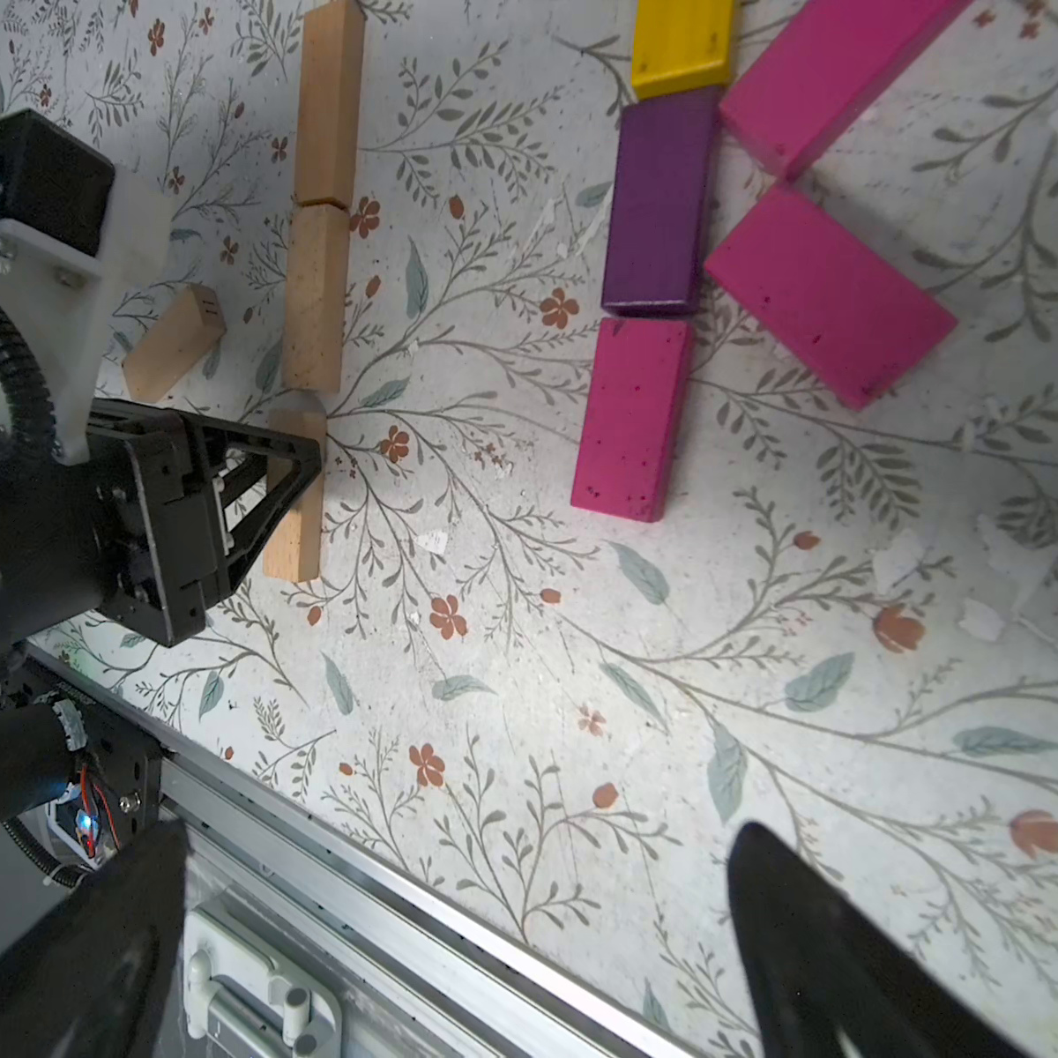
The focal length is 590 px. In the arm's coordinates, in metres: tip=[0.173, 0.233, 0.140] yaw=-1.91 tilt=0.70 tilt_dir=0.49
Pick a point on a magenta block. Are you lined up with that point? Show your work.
Magenta block: pixel (625, 453)
Spot straight below the gripper: (666, 672)
Gap right in the picture ≈ -0.009 m
Gap up in the picture ≈ 0.070 m
Picture right, in the arm's axes = (cos(yaw), sin(yaw)) = (cos(-1.91), sin(-1.91)) = (-0.333, -0.943)
Picture up, in the arm's axes = (-sin(yaw), cos(yaw)) = (0.943, -0.333)
Move = gap right × picture right + gap up × picture up = -0.009 × (-0.333, -0.943) + 0.070 × (0.943, -0.333) = (0.069, -0.015) m
Goal = tip + move = (0.173, 0.233) + (0.069, -0.015) = (0.242, 0.218) m
Length of the move = √(0.069² + (-0.015)²) = 0.071 m
Lined up (within 0.02 m)? 0.071 ≥ 0.02, so no
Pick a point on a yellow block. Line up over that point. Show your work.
Yellow block: pixel (702, 63)
Spot straight below the gripper: (666, 672)
Gap right in the picture ≈ 0.015 m
Gap up in the picture ≈ 0.178 m
Picture right, in the arm's axes = (cos(yaw), sin(yaw)) = (cos(-1.91), sin(-1.91)) = (-0.333, -0.943)
Picture up, in the arm's axes = (-sin(yaw), cos(yaw)) = (0.943, -0.333)
Move = gap right × picture right + gap up × picture up = 0.015 × (-0.333, -0.943) + 0.178 × (0.943, -0.333) = (0.163, -0.073) m
Goal = tip + move = (0.173, 0.233) + (0.163, -0.073) = (0.336, 0.160) m
Length of the move = √(0.163² + (-0.073)²) = 0.179 m
Lined up already (within 0.02 m)? 0.179 ≥ 0.02, so no
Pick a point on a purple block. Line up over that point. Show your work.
Purple block: pixel (655, 248)
Spot straight below the gripper: (666, 672)
Gap right in the picture ≈ 0.001 m
Gap up in the picture ≈ 0.130 m
Picture right, in the arm's axes = (cos(yaw), sin(yaw)) = (cos(-1.91), sin(-1.91)) = (-0.333, -0.943)
Picture up, in the arm's axes = (-sin(yaw), cos(yaw)) = (0.943, -0.333)
Move = gap right × picture right + gap up × picture up = 0.001 × (-0.333, -0.943) + 0.130 × (0.943, -0.333) = (0.122, -0.044) m
Goal = tip + move = (0.173, 0.233) + (0.122, -0.044) = (0.295, 0.189) m
Length of the move = √(0.122² + (-0.044)²) = 0.130 m
Lined up already (within 0.02 m)? 0.130 ≥ 0.02, so no
